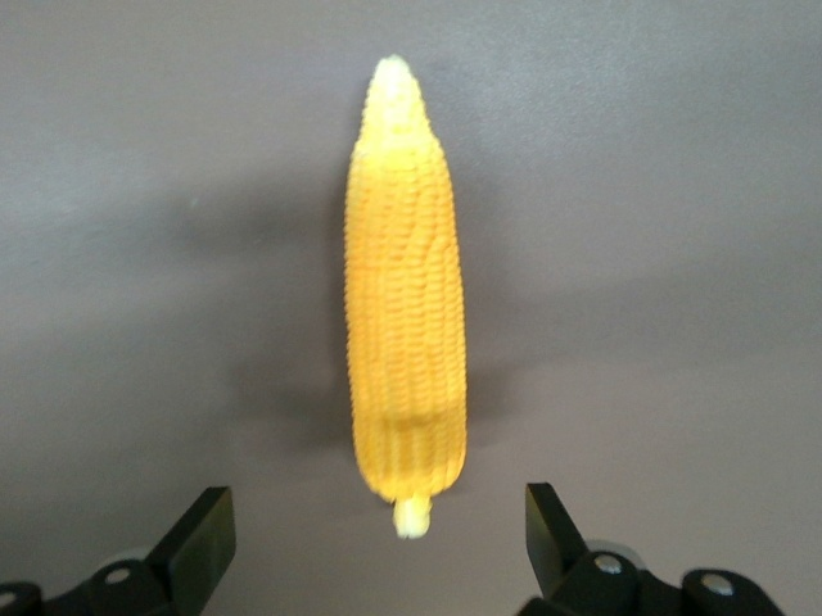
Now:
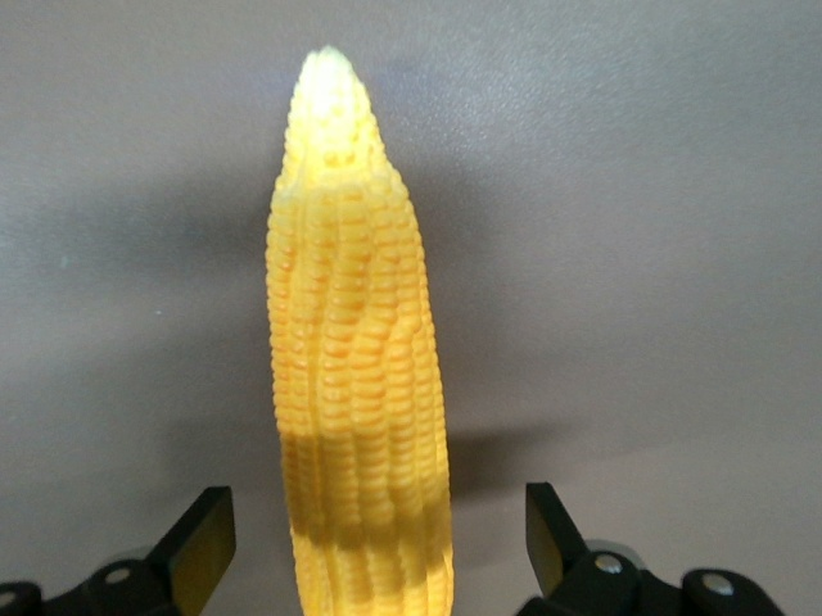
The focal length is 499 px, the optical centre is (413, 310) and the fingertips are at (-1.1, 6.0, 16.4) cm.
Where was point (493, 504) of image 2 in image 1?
[491, 429]
